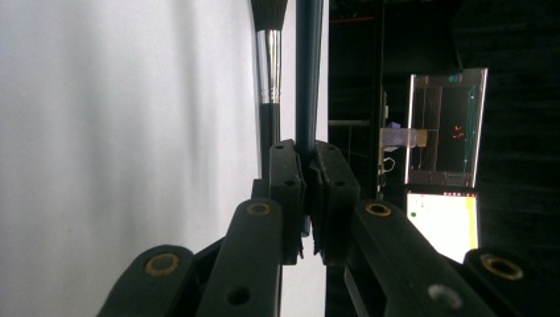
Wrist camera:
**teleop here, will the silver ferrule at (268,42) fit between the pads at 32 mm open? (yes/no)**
Yes.

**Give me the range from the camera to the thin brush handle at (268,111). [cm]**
I'd estimate 18 cm.

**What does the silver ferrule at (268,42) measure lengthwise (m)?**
Around 0.04 m long.

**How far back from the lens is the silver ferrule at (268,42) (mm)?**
Maybe 179 mm.

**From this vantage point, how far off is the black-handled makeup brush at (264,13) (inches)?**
About 7 in.

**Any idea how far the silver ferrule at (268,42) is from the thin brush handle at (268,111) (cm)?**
About 4 cm, straight-line.

